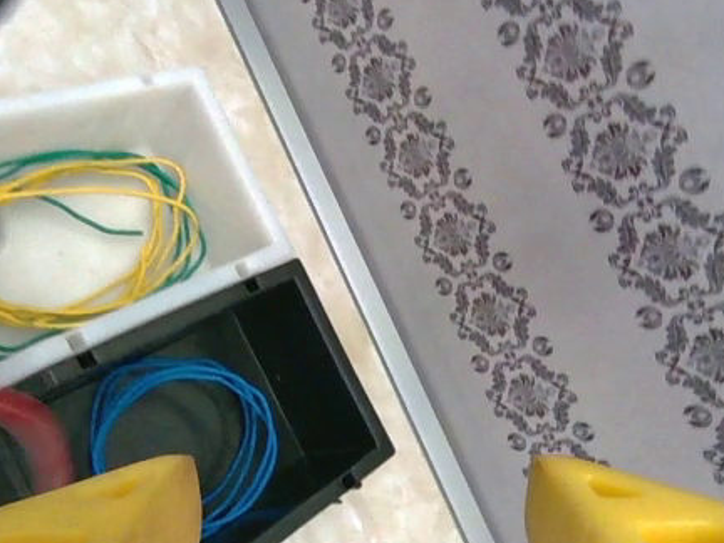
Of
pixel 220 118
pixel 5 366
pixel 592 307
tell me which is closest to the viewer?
pixel 5 366

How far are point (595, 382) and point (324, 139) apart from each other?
26.5cm

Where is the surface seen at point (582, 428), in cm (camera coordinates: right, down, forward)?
(14.1, 10.0, 42.5)

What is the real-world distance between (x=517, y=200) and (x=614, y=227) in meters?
0.06

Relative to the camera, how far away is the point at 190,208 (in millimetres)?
402

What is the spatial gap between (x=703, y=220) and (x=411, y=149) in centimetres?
19.4

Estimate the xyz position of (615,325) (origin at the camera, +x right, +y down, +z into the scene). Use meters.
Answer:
(0.148, 0.031, 0.385)

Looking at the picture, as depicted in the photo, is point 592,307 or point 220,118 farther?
point 592,307

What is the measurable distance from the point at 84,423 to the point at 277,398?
113mm

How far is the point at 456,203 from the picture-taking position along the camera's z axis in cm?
44.1

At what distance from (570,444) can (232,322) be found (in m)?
0.23

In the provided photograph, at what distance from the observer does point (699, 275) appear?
341 millimetres

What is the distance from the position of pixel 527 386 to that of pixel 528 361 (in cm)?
1.9

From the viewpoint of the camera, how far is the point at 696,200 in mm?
330

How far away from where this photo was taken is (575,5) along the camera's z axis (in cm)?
34.2

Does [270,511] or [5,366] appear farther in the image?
[270,511]

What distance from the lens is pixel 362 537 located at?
42.5cm

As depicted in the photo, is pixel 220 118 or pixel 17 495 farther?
pixel 220 118

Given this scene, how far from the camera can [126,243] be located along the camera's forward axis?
1.274 ft

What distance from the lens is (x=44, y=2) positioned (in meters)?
0.41

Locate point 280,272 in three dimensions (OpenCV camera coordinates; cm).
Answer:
(-4.3, 0.0, 35.3)

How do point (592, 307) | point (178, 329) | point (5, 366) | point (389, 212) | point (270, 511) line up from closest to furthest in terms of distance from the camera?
point (5, 366) → point (178, 329) → point (270, 511) → point (592, 307) → point (389, 212)

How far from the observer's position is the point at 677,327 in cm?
35.8
